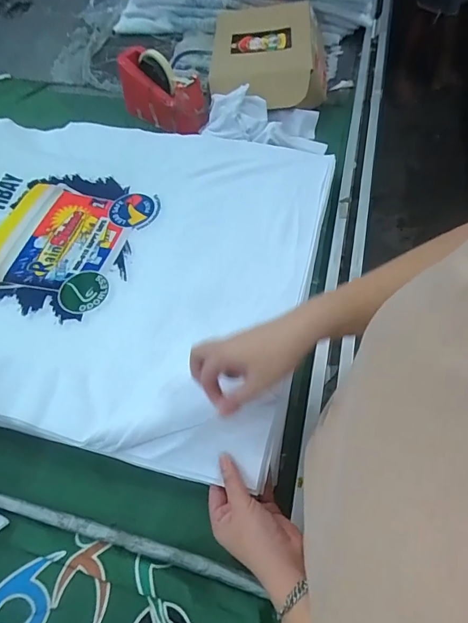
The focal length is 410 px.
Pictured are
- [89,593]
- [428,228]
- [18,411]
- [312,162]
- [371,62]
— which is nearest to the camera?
[89,593]

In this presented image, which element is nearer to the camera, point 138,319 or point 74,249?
point 138,319

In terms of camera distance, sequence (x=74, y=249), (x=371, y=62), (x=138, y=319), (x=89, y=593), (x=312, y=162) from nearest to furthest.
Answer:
(x=89, y=593) < (x=138, y=319) < (x=74, y=249) < (x=312, y=162) < (x=371, y=62)

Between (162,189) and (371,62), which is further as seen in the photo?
(371,62)

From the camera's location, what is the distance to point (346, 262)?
68.6 centimetres

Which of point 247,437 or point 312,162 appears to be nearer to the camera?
point 247,437

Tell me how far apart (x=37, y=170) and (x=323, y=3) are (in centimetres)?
70.8

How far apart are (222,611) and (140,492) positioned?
157 millimetres

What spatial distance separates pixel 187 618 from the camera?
410 mm

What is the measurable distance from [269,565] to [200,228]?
47.4 centimetres

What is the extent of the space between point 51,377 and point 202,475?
0.228m

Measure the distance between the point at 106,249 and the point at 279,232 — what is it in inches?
10.61

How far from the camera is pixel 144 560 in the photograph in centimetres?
44.2

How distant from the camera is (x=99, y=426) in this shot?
1.576ft

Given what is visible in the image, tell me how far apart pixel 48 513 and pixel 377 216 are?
1.690m

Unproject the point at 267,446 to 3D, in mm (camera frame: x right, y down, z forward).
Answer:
(38, 152, 460)

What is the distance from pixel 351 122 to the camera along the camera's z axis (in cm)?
82.3

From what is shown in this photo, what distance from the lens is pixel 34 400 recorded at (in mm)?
501

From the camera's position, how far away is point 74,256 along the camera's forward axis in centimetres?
62.6

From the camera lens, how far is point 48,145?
2.398 feet

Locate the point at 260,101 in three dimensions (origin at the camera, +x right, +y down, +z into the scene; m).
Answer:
(0.049, -0.386, 0.757)

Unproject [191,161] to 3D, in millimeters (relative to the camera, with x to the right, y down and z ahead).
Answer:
(-73, -259, 710)

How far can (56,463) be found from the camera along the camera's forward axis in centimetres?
51.4
